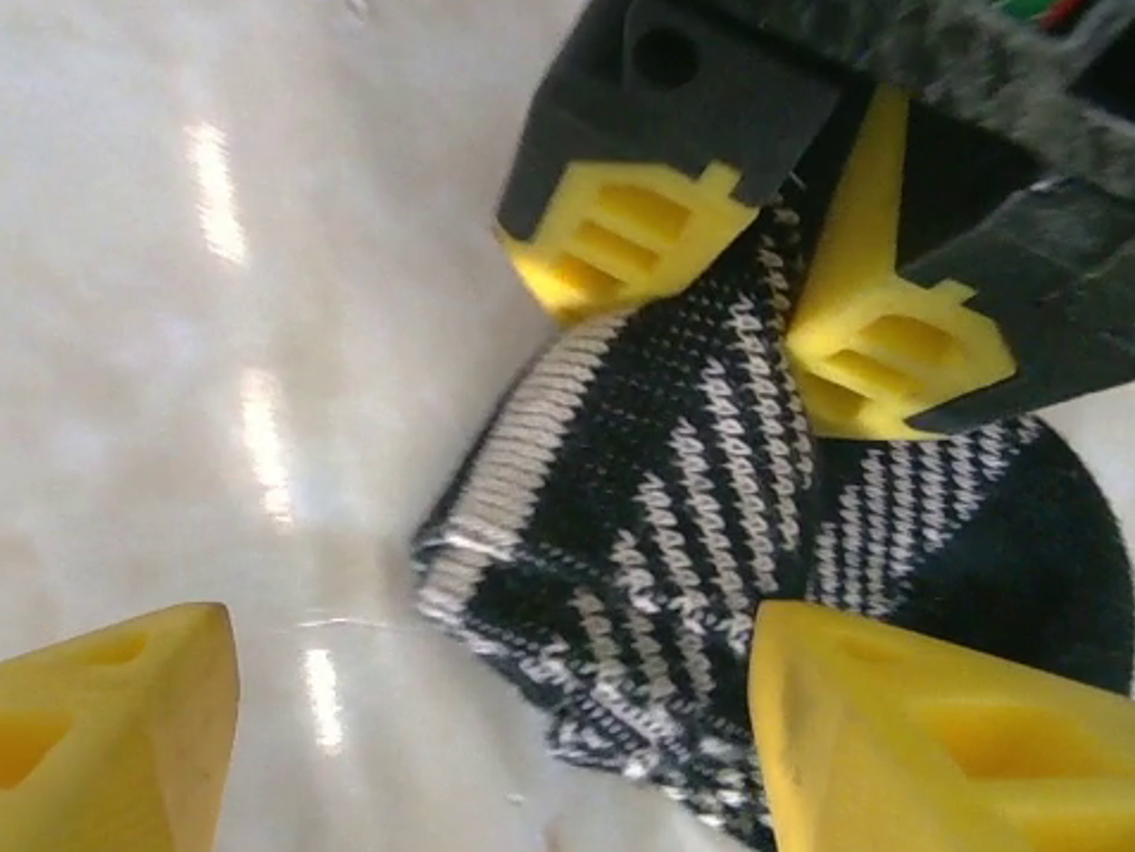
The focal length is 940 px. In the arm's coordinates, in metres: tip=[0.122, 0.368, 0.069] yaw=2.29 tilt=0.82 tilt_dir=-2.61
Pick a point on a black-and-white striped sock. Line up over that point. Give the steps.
Black-and-white striped sock: pixel (679, 527)
Spot straight below the gripper: (420, 649)
Gap right in the image: about 0.024 m
Gap up in the image: about 0.014 m
Image right, in the arm's axes = (cos(yaw), sin(yaw)) = (cos(2.29), sin(2.29)) = (-0.659, 0.752)
Image up, in the arm's axes = (-sin(yaw), cos(yaw)) = (-0.752, -0.659)
Move = gap right * image right + gap up * image up = 0.024 * (-0.659, 0.752) + 0.014 * (-0.752, -0.659) = (-0.026, 0.009) m
New position = tip + move = (0.122, 0.368) + (-0.026, 0.009) = (0.096, 0.377) m
Length of the move = sqrt((-0.026)^2 + 0.009^2) = 0.028 m
Already lined up (within 0.02 m)? 0.028 >= 0.02, so no
